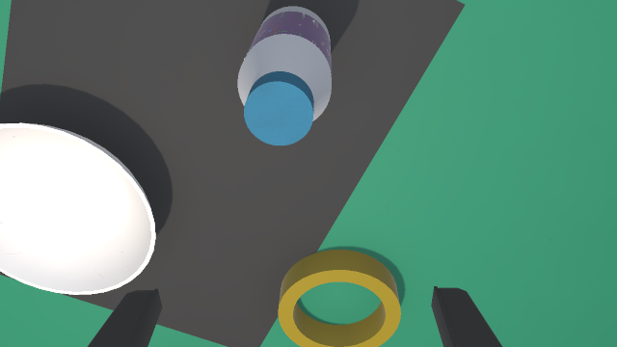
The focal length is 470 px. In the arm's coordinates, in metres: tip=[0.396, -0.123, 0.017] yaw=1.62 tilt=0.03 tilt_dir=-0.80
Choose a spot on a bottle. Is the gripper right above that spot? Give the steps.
Bottle: at (286, 76)
Going straight down, the gripper lands at: (310, 103)
Error right in the picture ≈ -0.010 m
Error up in the picture ≈ 0.008 m
Picture right, in the arm's axes = (cos(yaw), sin(yaw)) = (cos(1.62), sin(1.62)) = (-0.049, 0.999)
Picture up, in the arm's axes = (-sin(yaw), cos(yaw)) = (-0.999, -0.049)
Move = error right * picture right + error up * picture up = -0.010 * (-0.049, 0.999) + 0.008 * (-0.999, -0.049) = (-0.008, -0.010) m
Goal = tip + move = (0.396, -0.123) + (-0.008, -0.010) = (0.388, -0.133) m
Distance to move = sqrt((-0.008)^2 + (-0.010)^2) = 0.013 m
Lined up (within 0.02 m)? 0.013 < 0.02, so yes
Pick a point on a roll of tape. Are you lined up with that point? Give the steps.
Roll of tape: at (334, 271)
Going straight down, the gripper lands at: (310, 103)
Error right in the picture ≈ 0.013 m
Error up in the picture ≈ -0.174 m
Picture right, in the arm's axes = (cos(yaw), sin(yaw)) = (cos(1.62), sin(1.62)) = (-0.049, 0.999)
Picture up, in the arm's axes = (-sin(yaw), cos(yaw)) = (-0.999, -0.049)
Move = error right * picture right + error up * picture up = 0.013 * (-0.049, 0.999) + (-0.174) * (-0.999, -0.049) = (0.173, 0.022) m
Goal = tip + move = (0.396, -0.123) + (0.173, 0.022) = (0.569, -0.101) m
Distance to move = sqrt(0.173^2 + 0.022^2) = 0.174 m
Lined up (within 0.02 m)? 0.174 >= 0.02, so no
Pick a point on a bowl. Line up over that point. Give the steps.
Bowl: at (69, 212)
Going straight down, the gripper lands at: (310, 103)
Error right in the picture ≈ -0.192 m
Error up in the picture ≈ -0.134 m
Picture right, in the arm's axes = (cos(yaw), sin(yaw)) = (cos(1.62), sin(1.62)) = (-0.049, 0.999)
Picture up, in the arm's axes = (-sin(yaw), cos(yaw)) = (-0.999, -0.049)
Move = error right * picture right + error up * picture up = -0.192 * (-0.049, 0.999) + (-0.134) * (-0.999, -0.049) = (0.143, -0.185) m
Goal = tip + move = (0.396, -0.123) + (0.143, -0.185) = (0.539, -0.308) m
Distance to move = sqrt(0.143^2 + (-0.185)^2) = 0.234 m
Lined up before moving (within 0.02 m)? 0.234 >= 0.02, so no
